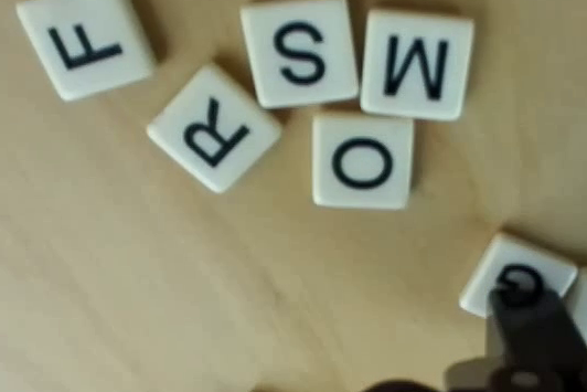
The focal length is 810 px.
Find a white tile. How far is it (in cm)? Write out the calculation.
Pixel: (82, 25)
Endpoints: (40, 59), (136, 15)
Apparent span = √((136 - 40)² + (59 - 15)²) = 106 px
Actual span ≈ 1.9 cm
Distance = focal length × actual span / apparent span = 810 × 1.9 / 106 = 14.5 cm
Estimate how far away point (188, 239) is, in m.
0.165
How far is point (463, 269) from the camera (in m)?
0.169
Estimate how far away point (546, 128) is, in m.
0.153
